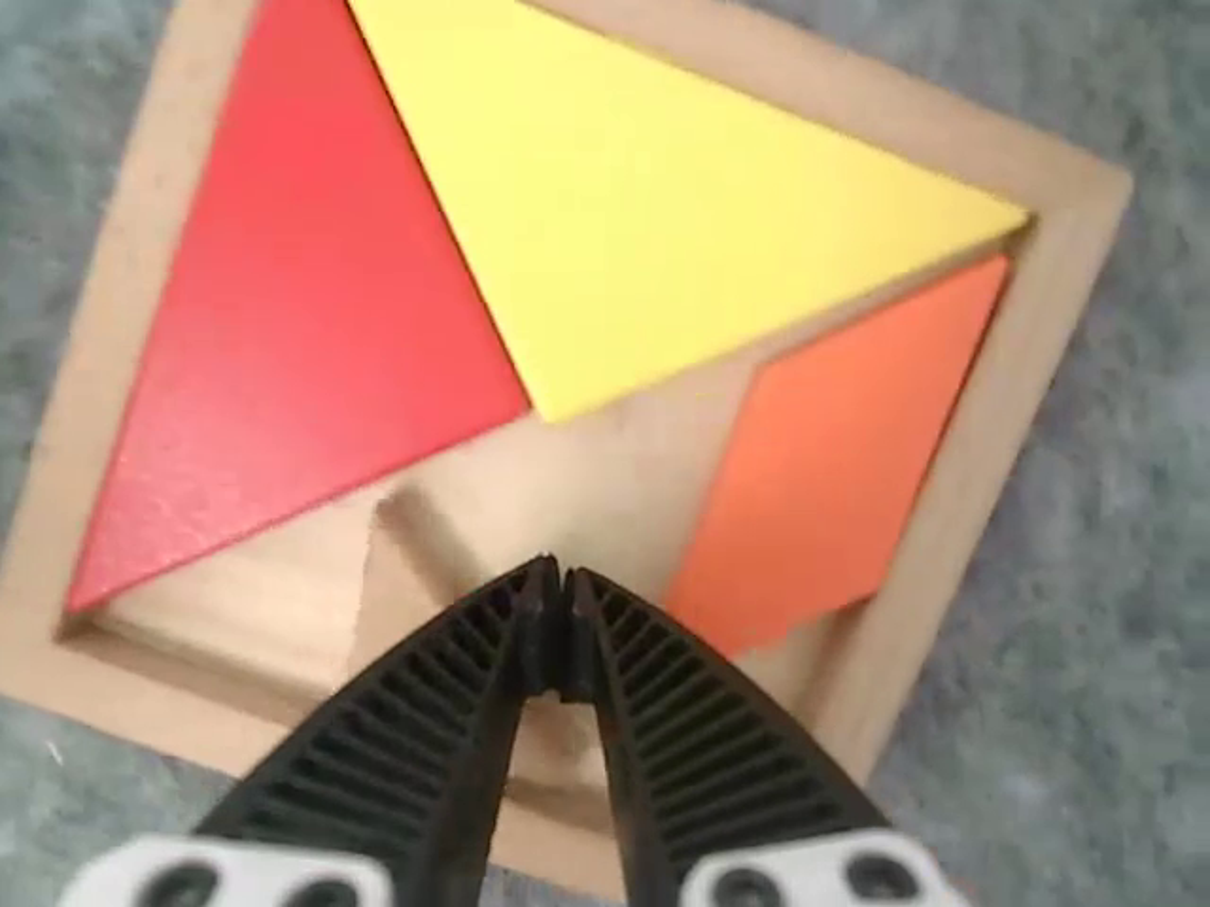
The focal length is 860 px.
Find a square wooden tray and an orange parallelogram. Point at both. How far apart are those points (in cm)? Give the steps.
Square wooden tray: at (1059, 322), depth ≈ 11.6 cm
Orange parallelogram: at (832, 473), depth ≈ 11.9 cm
Difference in the image plane ≈ 3.6 cm
Depth difference = 11.9 − 11.6 = 0.3 cm
Distance = √(difference in the image plane² + depth difference²) = √(3.6² + 0.3²) = 3.6 cm
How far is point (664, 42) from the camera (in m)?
0.11
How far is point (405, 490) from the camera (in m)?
0.12
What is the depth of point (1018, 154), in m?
0.11
